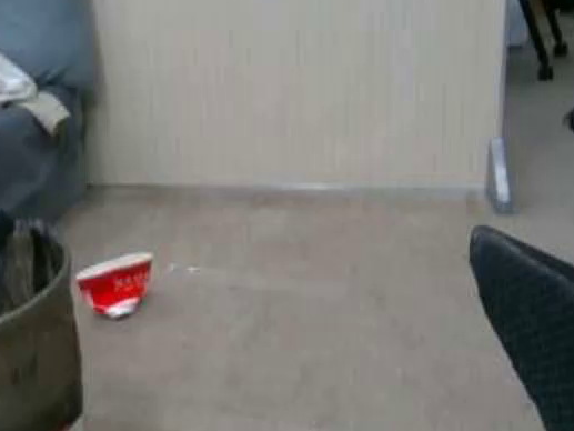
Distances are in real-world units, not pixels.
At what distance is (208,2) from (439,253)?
0.789 meters

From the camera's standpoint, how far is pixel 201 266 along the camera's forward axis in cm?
123.7

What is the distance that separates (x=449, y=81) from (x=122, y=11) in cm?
90.6

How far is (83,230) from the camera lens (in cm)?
143.8

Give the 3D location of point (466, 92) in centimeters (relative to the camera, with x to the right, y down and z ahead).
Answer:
(44.4, -23.1, 147.0)

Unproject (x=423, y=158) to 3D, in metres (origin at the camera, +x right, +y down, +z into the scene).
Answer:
(0.354, -0.112, 1.527)

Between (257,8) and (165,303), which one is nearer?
(165,303)

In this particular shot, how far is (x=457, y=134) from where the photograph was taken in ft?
4.919

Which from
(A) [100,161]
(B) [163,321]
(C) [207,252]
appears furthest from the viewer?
(A) [100,161]

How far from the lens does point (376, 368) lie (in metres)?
0.924

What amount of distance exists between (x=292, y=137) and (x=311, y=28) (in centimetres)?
22.7

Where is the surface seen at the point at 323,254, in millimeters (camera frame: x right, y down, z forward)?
(77, 68, 1265)

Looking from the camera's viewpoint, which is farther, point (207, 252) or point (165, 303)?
point (207, 252)

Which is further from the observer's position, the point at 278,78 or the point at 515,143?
the point at 515,143

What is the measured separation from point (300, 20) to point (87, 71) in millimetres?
620

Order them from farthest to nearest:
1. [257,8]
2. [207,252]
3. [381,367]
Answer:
[257,8] > [207,252] > [381,367]

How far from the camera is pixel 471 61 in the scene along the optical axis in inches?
57.07

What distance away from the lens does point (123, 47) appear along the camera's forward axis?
5.167ft

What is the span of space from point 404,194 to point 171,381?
83.7 centimetres

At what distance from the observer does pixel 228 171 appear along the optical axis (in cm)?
162.2

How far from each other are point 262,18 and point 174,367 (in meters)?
0.832

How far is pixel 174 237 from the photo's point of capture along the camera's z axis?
1.377m

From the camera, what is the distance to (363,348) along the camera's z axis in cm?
97.3
